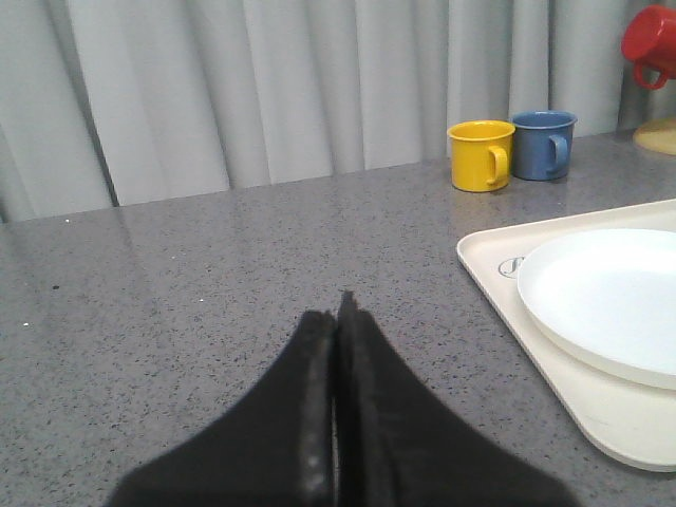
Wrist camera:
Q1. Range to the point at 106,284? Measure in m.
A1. Approximately 0.52 meters

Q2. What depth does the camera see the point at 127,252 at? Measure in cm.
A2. Approximately 58 centimeters

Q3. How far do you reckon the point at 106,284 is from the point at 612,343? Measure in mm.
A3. Approximately 451 millimeters

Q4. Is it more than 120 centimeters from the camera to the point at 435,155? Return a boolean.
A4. False

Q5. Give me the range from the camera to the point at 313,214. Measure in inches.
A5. Approximately 25 inches

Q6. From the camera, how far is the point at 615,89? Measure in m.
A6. Approximately 0.75 meters

